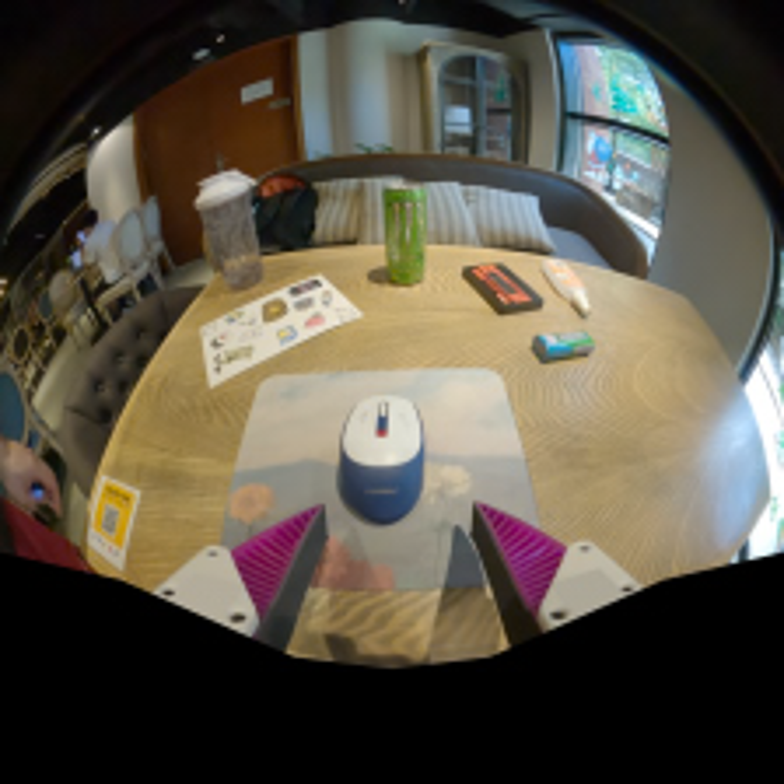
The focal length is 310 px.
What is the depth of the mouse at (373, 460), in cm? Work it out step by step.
Actual size ≈ 5.8 cm
Edge pixels: (341, 460), (421, 460)
Size in pixels = 421 − 341 = 80 px
Distance = focal length × actual size / size in pixels = 310 × 5.8 / 80 = 22.5 cm
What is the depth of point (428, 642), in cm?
15.6
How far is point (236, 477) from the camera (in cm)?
24.6
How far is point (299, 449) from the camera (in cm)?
26.5
